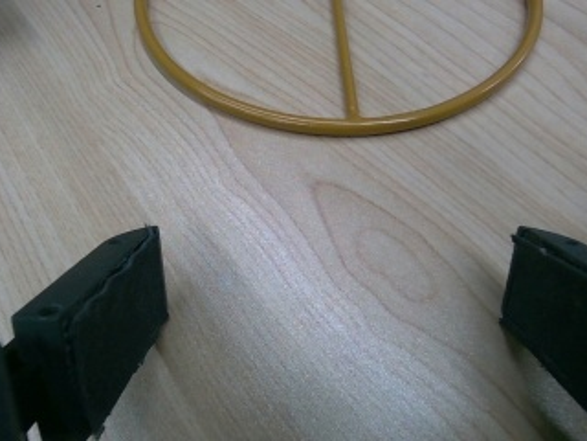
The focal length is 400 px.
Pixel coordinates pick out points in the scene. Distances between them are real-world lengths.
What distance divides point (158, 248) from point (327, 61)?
9.4 centimetres

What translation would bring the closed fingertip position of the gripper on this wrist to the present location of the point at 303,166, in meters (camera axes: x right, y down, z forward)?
(-0.008, -0.023, 0.007)

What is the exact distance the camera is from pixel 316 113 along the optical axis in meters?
0.129

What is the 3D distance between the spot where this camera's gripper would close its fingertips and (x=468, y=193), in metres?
0.042

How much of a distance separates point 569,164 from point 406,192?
0.170 feet

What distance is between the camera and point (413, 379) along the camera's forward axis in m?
0.091

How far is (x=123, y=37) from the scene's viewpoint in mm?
149

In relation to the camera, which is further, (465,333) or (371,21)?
(371,21)

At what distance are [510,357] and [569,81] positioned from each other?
0.100 m

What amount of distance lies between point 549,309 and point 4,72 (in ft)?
0.582

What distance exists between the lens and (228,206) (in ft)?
0.371

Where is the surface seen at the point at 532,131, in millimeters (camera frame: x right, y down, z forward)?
(76, -28, 124)

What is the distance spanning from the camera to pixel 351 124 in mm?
123

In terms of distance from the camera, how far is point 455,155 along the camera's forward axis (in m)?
0.120

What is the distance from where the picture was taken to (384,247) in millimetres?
106

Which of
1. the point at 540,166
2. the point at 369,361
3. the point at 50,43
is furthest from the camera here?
the point at 50,43

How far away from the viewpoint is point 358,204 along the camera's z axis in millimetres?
113

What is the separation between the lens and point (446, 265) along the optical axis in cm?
10.4

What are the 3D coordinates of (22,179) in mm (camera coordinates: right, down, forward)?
(-80, -12, 119)

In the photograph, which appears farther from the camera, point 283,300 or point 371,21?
point 371,21

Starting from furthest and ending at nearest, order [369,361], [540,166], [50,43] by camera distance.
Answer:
[50,43], [540,166], [369,361]

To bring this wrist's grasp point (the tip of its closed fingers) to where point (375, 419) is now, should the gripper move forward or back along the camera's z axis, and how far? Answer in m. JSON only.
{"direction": "back", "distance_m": 0.025}

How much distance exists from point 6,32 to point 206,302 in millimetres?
136

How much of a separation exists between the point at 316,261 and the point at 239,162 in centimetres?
3.9

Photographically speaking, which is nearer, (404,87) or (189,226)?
(189,226)

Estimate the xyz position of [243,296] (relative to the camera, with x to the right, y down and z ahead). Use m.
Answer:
(-0.013, 0.019, 0.101)

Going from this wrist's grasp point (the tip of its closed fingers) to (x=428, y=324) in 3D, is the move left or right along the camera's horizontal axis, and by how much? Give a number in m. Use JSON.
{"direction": "right", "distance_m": 0.022}
